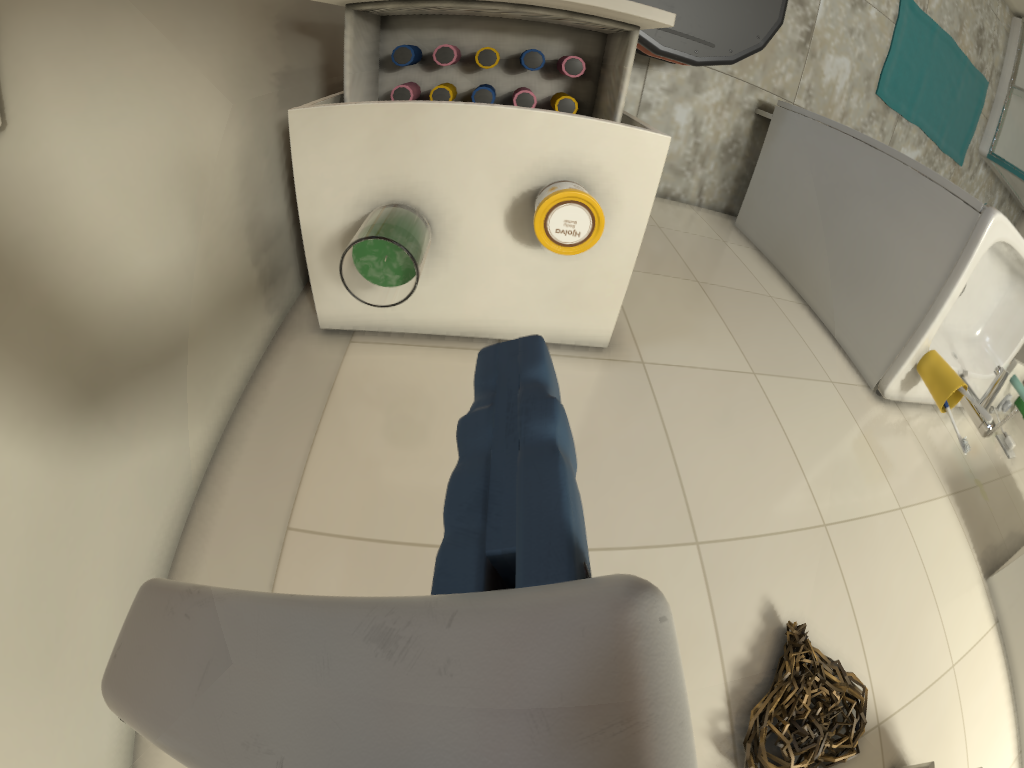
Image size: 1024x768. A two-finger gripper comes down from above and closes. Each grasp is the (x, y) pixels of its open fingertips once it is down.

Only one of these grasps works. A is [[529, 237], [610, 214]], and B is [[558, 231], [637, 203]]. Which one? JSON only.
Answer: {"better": "A", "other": "finger_hits_object"}

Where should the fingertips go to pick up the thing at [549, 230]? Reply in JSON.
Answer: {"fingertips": [[524, 225], [606, 199]]}

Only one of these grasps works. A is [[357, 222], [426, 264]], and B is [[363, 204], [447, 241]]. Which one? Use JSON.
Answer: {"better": "A", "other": "slips"}

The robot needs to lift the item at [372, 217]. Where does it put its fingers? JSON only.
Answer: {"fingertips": [[355, 227], [429, 261]]}

